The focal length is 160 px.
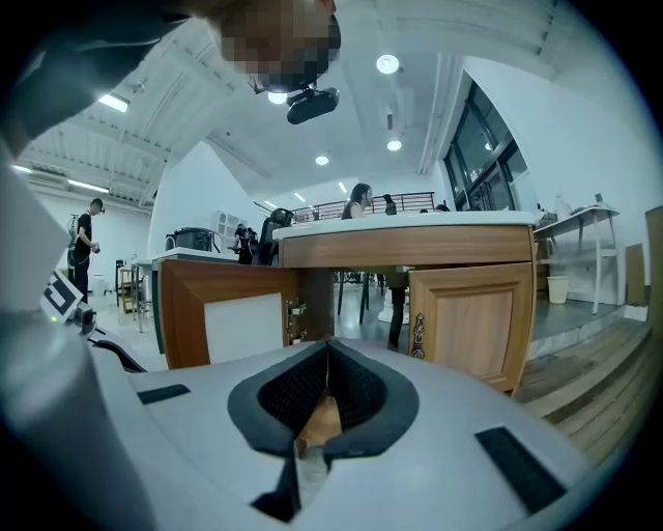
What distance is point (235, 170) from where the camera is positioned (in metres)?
6.010

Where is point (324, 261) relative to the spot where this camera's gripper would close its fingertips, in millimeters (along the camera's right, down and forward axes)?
(-8, -49, 213)

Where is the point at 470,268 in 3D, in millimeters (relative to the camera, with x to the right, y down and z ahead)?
(251, 15, 226)

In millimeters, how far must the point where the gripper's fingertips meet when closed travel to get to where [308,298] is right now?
349

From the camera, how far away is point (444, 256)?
24.5 centimetres

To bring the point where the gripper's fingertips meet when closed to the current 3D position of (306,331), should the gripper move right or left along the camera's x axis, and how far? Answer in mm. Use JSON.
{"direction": "left", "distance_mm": 68}

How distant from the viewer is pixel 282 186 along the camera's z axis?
7.069 m

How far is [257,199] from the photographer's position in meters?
7.481

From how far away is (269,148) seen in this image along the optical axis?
5.075 metres

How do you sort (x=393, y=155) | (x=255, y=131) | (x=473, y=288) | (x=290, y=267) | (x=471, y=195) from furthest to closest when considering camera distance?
(x=393, y=155) → (x=255, y=131) → (x=471, y=195) → (x=290, y=267) → (x=473, y=288)

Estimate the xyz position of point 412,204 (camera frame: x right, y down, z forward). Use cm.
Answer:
(325.7, -222.1, 567.3)

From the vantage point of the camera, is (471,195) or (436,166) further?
(436,166)

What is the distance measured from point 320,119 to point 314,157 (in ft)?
5.747

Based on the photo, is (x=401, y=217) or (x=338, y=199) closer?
(x=401, y=217)

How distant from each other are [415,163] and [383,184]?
1.660m

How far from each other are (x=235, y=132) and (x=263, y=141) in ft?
3.557

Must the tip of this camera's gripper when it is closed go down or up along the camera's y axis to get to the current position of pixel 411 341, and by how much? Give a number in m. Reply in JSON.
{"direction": "down", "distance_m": 0.100}

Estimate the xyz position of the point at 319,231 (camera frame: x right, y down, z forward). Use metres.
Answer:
(-0.027, -0.060, 0.326)

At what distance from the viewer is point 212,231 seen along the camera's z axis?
205.1 centimetres

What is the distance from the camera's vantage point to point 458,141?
3177 mm

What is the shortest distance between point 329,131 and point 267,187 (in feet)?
14.053

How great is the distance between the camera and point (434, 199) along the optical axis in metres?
5.360

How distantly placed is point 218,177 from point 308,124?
3.317m

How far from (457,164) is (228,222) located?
22.448 feet

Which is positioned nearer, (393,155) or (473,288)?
(473,288)

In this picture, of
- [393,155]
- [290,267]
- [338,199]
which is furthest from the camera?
[338,199]

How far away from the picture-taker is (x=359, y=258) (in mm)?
297
